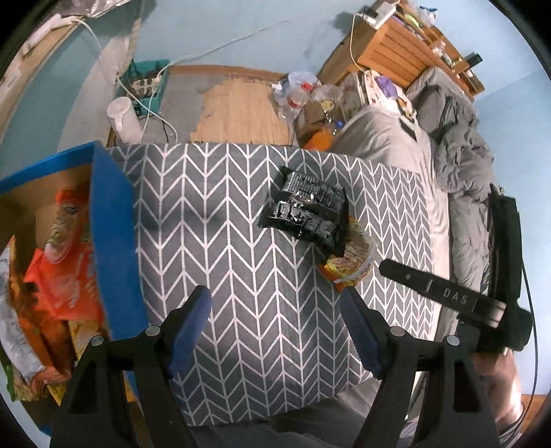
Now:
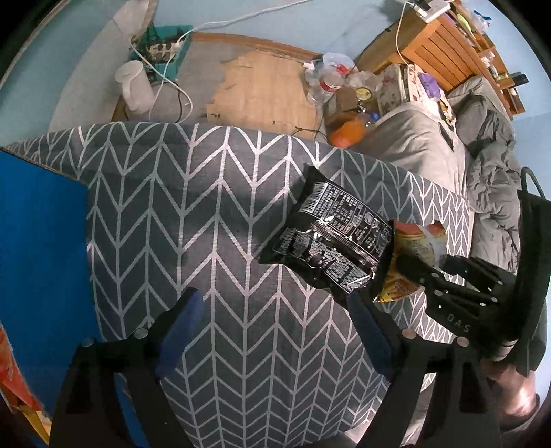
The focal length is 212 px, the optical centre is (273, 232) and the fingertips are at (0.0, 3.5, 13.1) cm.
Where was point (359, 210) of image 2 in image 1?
[316, 183]
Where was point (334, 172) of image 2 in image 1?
[299, 164]
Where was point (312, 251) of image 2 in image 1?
[293, 213]
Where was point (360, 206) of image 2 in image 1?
[317, 181]
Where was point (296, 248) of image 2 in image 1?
[282, 212]
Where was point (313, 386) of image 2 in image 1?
[315, 344]
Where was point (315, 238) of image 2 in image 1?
[293, 205]
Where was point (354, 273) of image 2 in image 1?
[324, 224]
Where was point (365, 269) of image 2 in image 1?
[331, 219]
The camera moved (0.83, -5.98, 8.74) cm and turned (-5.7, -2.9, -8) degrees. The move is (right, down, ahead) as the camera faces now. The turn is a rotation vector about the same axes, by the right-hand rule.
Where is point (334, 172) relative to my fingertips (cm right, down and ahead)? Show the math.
Match in image 1: (299, 164)
Lens distortion: small
With the camera's turn undone = (299, 164) rotated by (5.7, 2.9, 8) degrees = (322, 145)
Parallax in y = 145 - 172 = -27 px
Pixels from centre = 145 - 232 = -87 px
Depth = (focal length × move down - pixels from centre × move ahead) / parallax = (212 × (-5.98) - (-87) × 8.74) / (-27) = (-1267.76 - (-760.38)) / (-27) = -507.38 / (-27) = 18.8 cm
Right of the camera ≈ 5.8 cm
Down from the camera ≈ -5.7 cm
Offset = (right, down, depth) - fingertips = (5.8, -5.7, 18.8) - (0.0, 3.5, 13.1) = (5.8, -9.2, 5.7) cm
If I closed now, would that point be between the fingertips? no
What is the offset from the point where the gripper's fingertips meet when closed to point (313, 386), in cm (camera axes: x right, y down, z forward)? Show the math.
Match in image 1: (315, 344)
Lens distortion: too large to triangulate
Depth by eye ≈ 18.3 cm
Right of the camera ≈ 4.3 cm
Down from the camera ≈ 16.7 cm
Offset = (right, down, depth) - fingertips = (4.3, 16.7, 18.3) - (0.0, 3.5, 13.1) = (4.3, 13.2, 5.2) cm
If I closed now, would that point be between the fingertips? no
